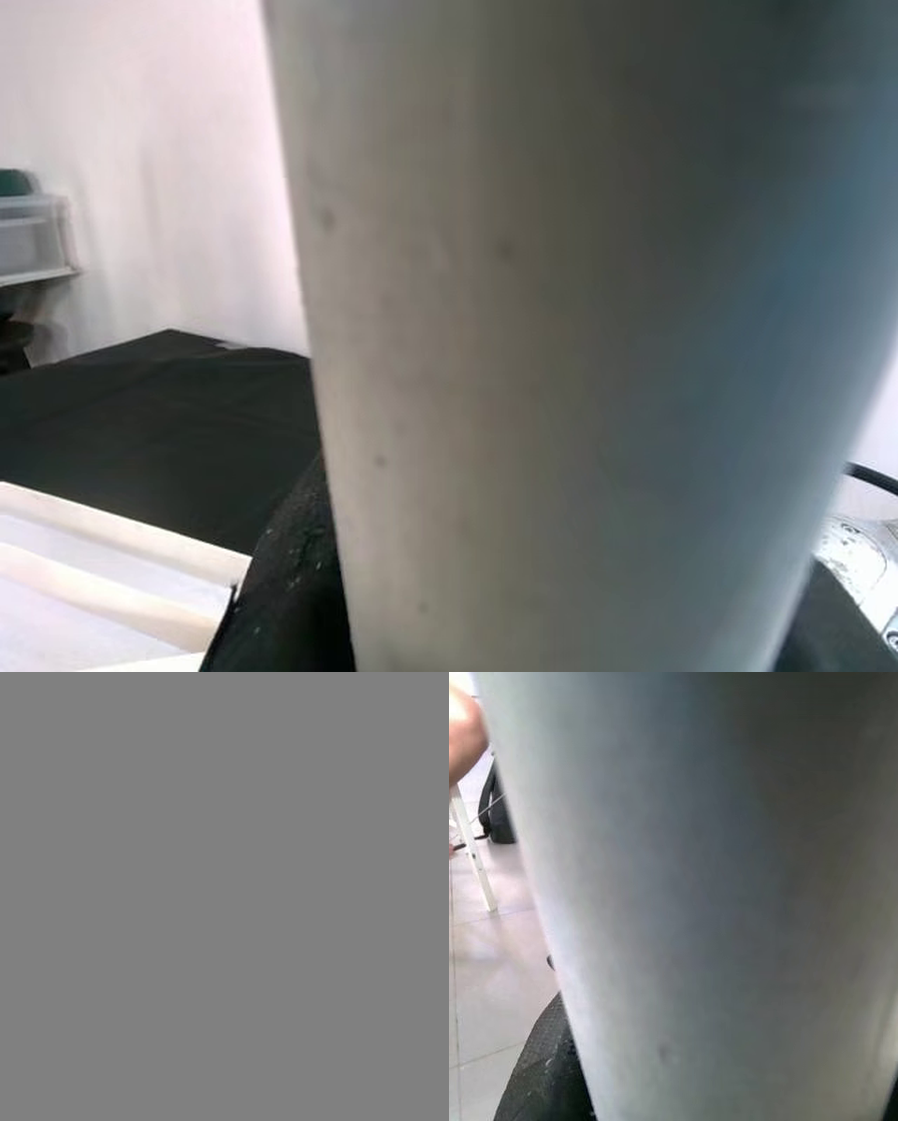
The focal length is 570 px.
the spot at pixel [784, 557] ↔ the leg at [561, 337] distance ... 36 mm
the spot at pixel [257, 580]/the leg at [561, 337] farther from lens ... the spot at pixel [257, 580]
additional distance the spot at pixel [169, 392] beyond the spot at pixel [602, 239] ... 755 mm
the spot at pixel [70, 398] observed depth ... 794 mm
the spot at pixel [784, 557] depth estimate ... 58 mm
depth to the spot at pixel [616, 555] ... 54 mm
